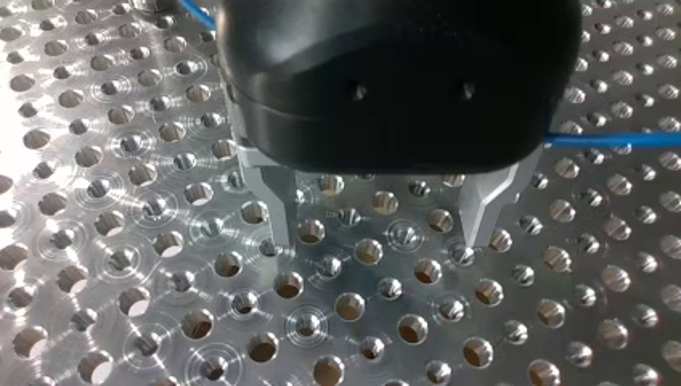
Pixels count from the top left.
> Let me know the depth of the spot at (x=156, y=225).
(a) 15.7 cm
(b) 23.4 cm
(a) 15.7 cm
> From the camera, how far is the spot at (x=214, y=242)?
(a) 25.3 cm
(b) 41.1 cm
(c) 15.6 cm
(c) 15.6 cm
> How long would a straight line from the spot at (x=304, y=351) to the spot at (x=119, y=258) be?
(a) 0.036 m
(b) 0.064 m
(b) 0.064 m
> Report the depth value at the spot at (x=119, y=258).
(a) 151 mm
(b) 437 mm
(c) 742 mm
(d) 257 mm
(a) 151 mm
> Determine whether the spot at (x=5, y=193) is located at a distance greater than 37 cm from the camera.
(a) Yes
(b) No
(b) No
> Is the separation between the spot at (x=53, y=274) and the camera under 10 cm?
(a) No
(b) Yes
(a) No
